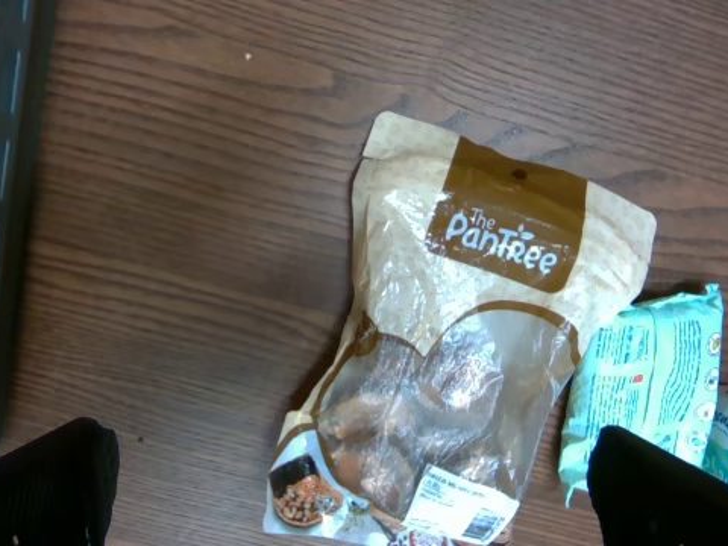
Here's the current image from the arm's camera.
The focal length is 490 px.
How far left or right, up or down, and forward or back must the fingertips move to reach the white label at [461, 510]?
5.9cm to the right, 14.4cm down and 10.0cm forward
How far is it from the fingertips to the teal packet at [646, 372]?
22.3cm
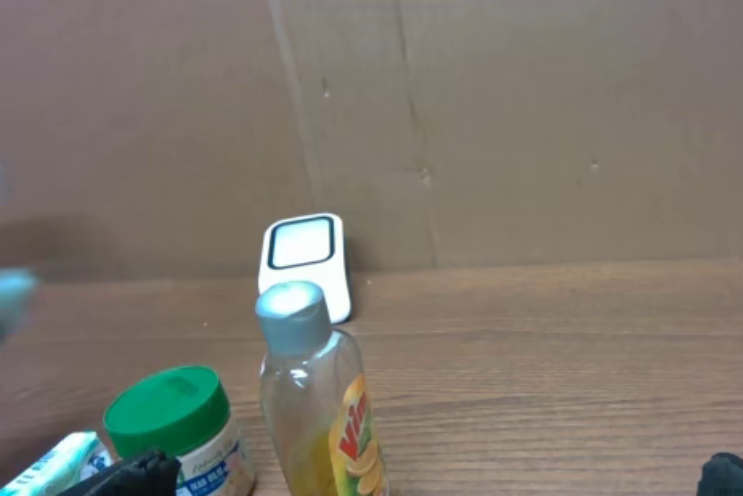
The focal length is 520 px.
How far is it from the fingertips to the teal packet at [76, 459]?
30.2cm
